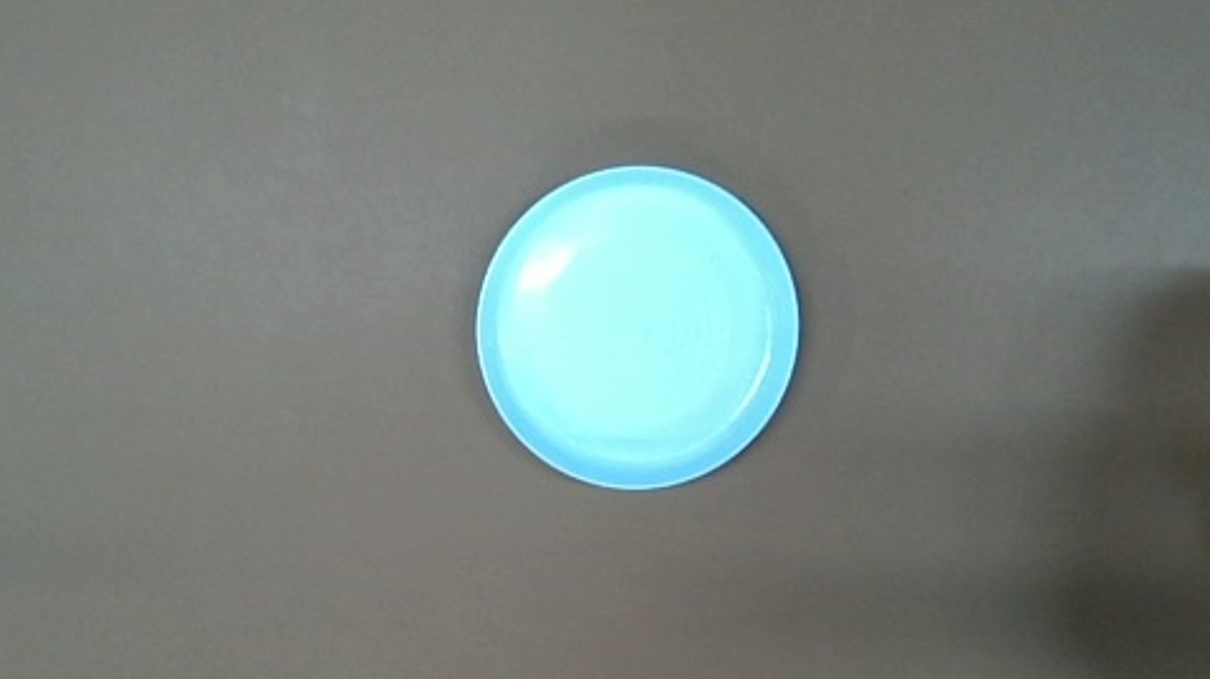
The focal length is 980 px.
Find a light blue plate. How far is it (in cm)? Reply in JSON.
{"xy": [635, 314], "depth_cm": 57.6}
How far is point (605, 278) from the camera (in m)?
0.574
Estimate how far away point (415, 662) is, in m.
0.633
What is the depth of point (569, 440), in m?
0.592
